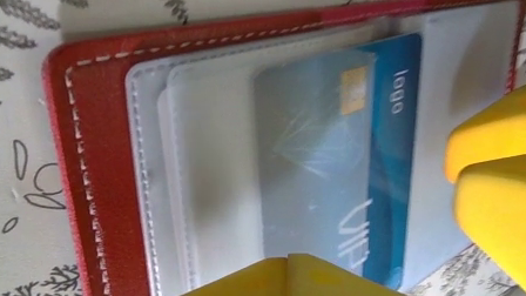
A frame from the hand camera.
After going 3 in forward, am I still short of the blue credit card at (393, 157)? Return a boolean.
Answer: false
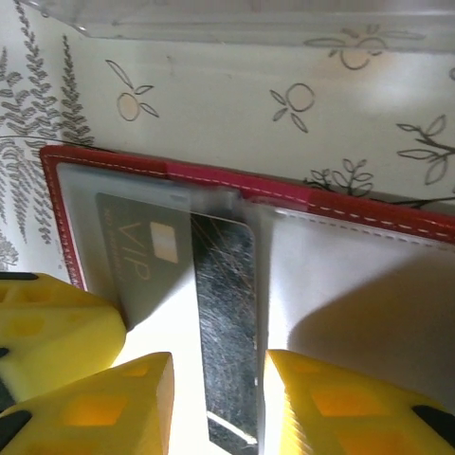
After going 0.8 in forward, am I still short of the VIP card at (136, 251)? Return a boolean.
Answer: true
